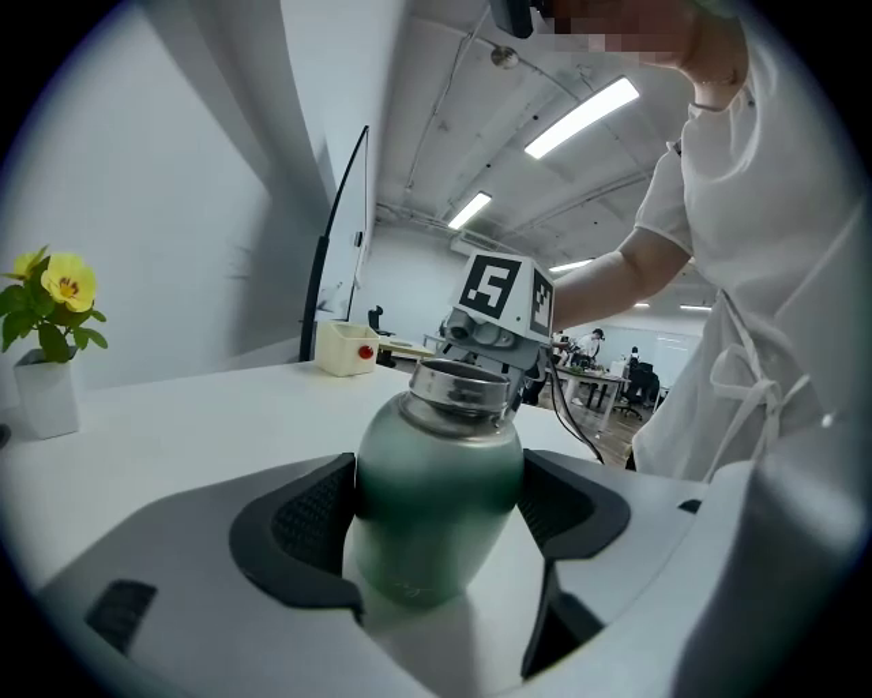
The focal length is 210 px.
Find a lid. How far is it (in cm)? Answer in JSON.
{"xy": [440, 382], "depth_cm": 8.0}
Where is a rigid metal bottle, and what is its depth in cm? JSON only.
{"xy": [440, 457], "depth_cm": 7.5}
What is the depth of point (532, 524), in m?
0.08
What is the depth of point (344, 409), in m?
0.28
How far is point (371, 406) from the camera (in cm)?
31.0
